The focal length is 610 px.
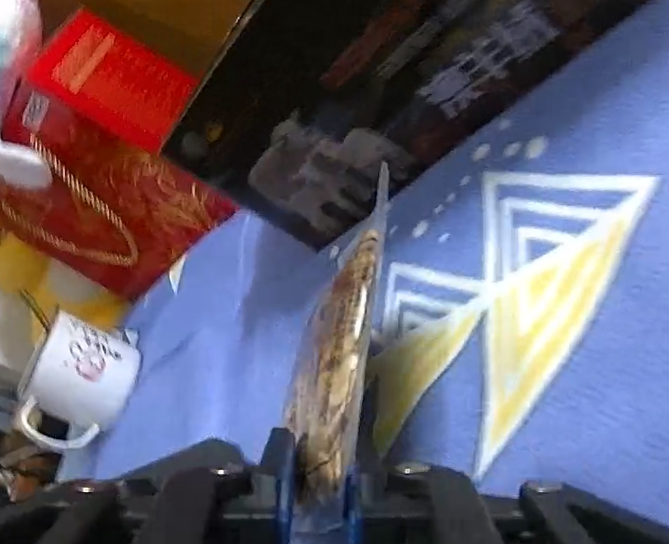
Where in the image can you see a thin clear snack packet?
[339,359]

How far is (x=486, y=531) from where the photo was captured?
0.075m

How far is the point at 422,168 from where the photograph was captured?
0.708ft

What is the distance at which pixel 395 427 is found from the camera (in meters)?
0.162

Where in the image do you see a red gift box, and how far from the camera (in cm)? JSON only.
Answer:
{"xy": [101, 196], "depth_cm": 46.7}

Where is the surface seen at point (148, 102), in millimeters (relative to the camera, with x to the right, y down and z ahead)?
(-141, -130, 441)

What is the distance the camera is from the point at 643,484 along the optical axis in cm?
9.2

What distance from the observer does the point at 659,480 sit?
0.295 ft

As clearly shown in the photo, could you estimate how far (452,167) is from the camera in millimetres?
198

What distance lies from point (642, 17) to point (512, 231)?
7.3cm

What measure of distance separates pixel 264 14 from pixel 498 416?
0.137 metres

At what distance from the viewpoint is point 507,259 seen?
0.154 m

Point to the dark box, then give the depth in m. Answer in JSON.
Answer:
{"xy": [455, 12], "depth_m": 0.166}

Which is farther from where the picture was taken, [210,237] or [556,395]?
[210,237]

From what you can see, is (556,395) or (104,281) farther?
(104,281)

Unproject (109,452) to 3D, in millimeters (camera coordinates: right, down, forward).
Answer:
(-173, 138, 435)

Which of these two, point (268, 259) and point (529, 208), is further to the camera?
point (268, 259)

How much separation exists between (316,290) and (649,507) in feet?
0.568

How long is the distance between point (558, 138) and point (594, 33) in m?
0.036

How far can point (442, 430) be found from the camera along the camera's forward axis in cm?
14.6

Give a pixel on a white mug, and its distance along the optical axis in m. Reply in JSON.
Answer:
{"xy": [80, 372], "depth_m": 0.450}
